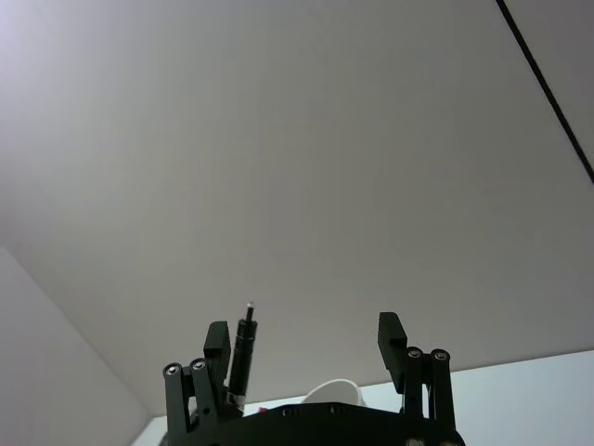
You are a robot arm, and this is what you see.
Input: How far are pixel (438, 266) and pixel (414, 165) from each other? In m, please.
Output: Roughly 0.116 m.
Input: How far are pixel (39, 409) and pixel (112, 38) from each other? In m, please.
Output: Roughly 0.659 m.
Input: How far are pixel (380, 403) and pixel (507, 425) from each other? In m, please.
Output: Roughly 0.164 m.
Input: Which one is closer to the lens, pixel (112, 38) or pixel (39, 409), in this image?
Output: Pixel (112, 38).
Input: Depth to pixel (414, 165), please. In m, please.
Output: Roughly 0.354 m.
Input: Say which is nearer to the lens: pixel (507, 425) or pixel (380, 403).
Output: Pixel (507, 425).
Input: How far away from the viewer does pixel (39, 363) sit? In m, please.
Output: Roughly 0.686 m.
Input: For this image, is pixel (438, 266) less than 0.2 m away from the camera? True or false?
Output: False.
